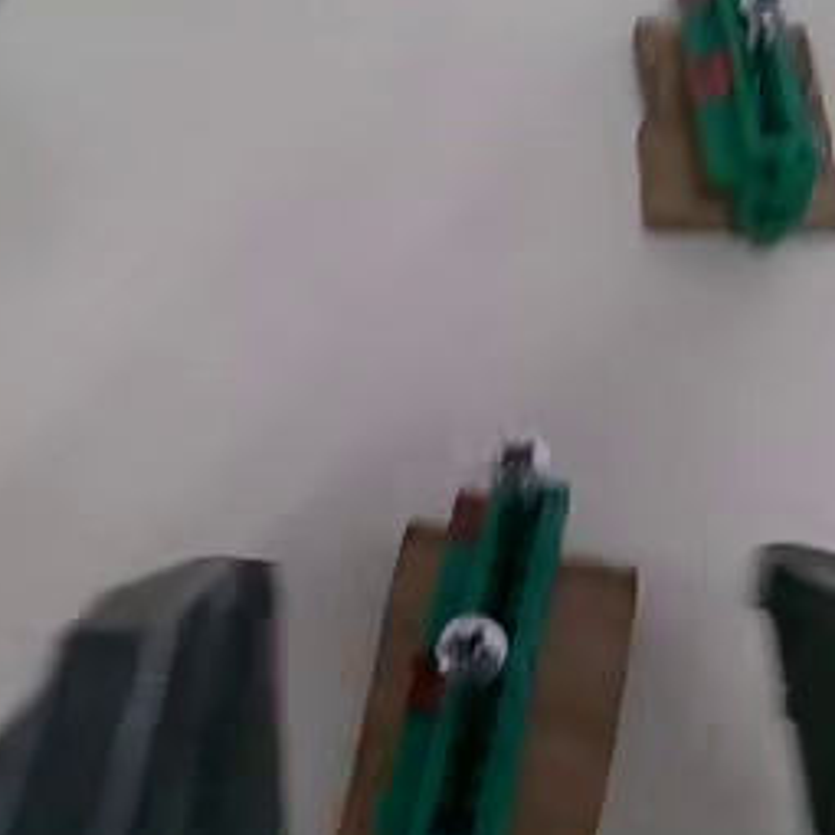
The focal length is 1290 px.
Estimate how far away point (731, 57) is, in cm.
16.1
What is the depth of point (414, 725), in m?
0.117
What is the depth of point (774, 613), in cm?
9.7
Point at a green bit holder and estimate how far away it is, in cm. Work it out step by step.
Pixel: (446, 810)
Edges: (415, 678), (531, 699)
Apparent span = √((531 - 415)² + (699 - 678)²) = 118 px
True span ≈ 1.1 cm
Distance = focal length · true span / apparent span = 1290 · 1.1 / 118 = 12.0 cm
